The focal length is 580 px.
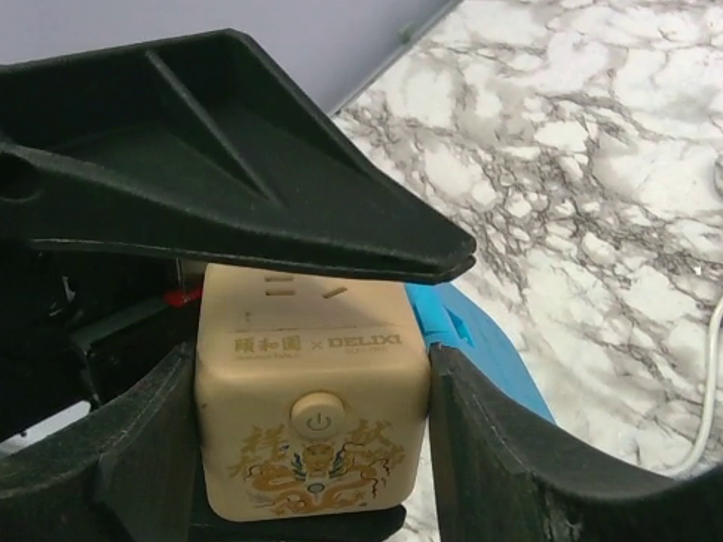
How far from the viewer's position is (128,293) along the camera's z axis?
0.167 meters

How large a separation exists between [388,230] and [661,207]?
1.701ft

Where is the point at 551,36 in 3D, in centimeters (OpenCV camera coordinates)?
(22.7, -28.0, 70.1)

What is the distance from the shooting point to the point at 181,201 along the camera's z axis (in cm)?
9.9

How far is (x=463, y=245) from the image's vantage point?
0.351 ft

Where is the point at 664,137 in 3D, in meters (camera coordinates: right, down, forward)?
(0.298, -0.132, 0.577)

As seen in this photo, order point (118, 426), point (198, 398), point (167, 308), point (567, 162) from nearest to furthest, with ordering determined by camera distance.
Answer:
1. point (118, 426)
2. point (198, 398)
3. point (167, 308)
4. point (567, 162)

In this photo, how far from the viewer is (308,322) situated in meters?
0.139

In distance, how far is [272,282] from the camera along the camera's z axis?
150mm

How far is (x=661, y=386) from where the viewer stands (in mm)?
467

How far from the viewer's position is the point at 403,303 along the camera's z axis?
0.147 m

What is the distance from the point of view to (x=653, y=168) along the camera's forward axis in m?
0.565

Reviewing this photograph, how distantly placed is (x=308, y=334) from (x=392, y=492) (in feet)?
0.167

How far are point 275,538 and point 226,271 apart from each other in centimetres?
7.5

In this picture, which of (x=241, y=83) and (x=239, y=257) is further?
(x=241, y=83)

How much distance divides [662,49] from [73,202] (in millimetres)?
688

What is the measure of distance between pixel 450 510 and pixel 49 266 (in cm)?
10.7

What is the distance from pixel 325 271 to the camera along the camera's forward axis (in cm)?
10.6

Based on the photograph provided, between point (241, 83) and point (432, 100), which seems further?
point (432, 100)

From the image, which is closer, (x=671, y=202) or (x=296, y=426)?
(x=296, y=426)

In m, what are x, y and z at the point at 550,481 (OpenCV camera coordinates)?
(0.021, 0.024, 0.065)

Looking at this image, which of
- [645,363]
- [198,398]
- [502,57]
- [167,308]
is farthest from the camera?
[502,57]

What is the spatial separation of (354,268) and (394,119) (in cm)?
65.3
